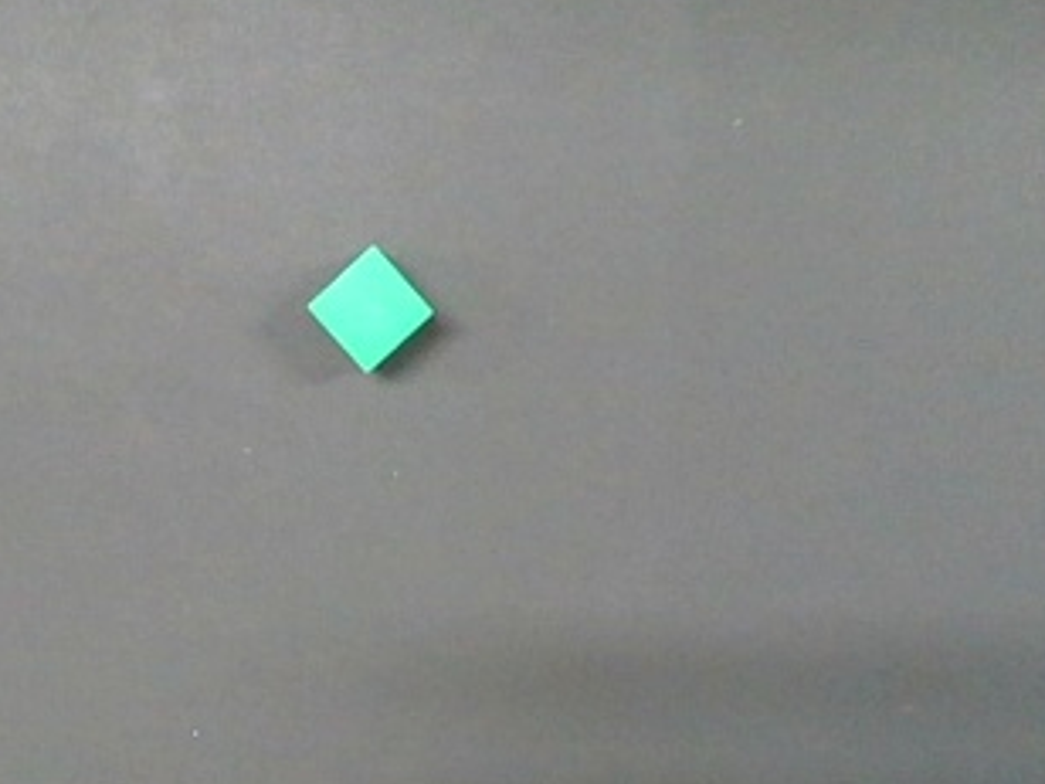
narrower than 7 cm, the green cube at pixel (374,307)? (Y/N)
Y.
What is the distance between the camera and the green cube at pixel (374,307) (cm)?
52.5 cm.
